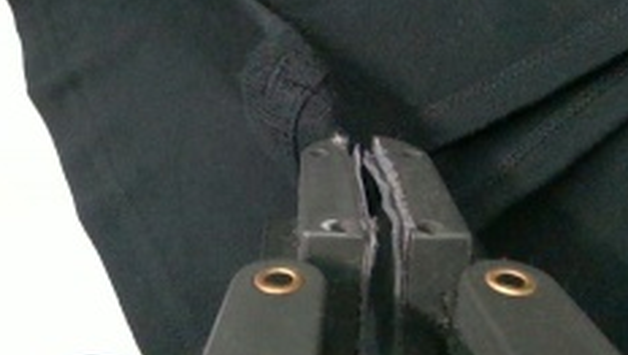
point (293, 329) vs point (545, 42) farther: Point (545, 42)
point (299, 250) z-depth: 8cm
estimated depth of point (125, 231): 20cm
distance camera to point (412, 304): 8cm
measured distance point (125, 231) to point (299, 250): 14cm
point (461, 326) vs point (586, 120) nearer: Point (461, 326)
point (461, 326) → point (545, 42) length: 13cm
